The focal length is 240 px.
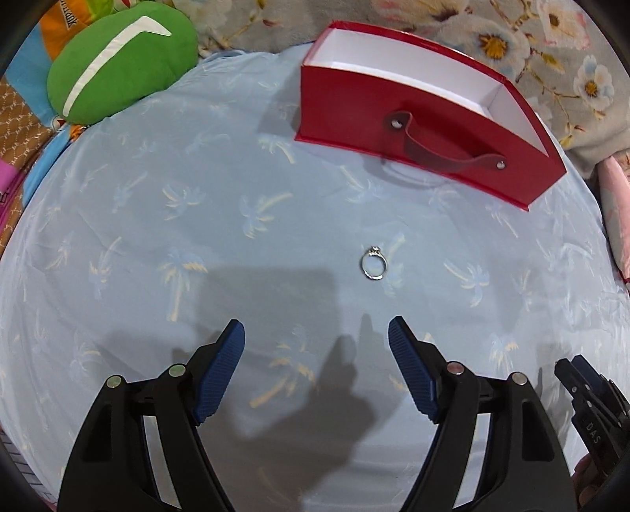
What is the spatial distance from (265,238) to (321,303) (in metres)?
0.07

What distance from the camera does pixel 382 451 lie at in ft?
0.36

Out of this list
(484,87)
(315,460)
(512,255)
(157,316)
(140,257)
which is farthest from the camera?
(484,87)

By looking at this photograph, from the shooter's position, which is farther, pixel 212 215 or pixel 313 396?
pixel 212 215

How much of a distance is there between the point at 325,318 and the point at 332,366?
0.03 meters

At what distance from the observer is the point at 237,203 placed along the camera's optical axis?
0.19 metres

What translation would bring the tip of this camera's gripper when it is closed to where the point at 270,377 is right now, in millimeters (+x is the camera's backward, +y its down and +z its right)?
(-2, 39, -27)

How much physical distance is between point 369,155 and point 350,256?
127mm

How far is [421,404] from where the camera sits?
0.07 meters

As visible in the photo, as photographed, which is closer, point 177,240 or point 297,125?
point 177,240

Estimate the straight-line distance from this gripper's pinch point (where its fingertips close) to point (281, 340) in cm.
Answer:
3.1

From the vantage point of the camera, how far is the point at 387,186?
0.22 metres

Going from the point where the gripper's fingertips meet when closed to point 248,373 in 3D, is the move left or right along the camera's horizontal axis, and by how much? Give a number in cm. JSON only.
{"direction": "left", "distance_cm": 4.0}

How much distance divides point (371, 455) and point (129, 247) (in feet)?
0.79

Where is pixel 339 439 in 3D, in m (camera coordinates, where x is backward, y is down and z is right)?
(-0.116, 0.111, 0.015)

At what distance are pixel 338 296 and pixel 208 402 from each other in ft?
0.37

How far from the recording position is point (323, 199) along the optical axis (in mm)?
203

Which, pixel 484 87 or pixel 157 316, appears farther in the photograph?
pixel 484 87

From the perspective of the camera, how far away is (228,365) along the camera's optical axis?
0.297ft

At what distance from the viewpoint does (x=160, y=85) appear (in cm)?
33.3

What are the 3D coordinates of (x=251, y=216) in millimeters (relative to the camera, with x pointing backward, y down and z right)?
(-189, -32, -51)

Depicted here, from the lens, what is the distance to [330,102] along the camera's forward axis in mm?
196

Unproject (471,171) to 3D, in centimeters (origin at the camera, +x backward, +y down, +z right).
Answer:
(-22.5, -9.8, 18.0)

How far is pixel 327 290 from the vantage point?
16.4 cm

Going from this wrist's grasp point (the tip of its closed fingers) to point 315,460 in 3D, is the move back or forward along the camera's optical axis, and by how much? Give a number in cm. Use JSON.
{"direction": "back", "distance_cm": 2.3}

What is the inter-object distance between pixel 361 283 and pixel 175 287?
0.14m

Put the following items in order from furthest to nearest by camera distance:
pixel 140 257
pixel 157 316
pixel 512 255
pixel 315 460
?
pixel 512 255 → pixel 140 257 → pixel 157 316 → pixel 315 460
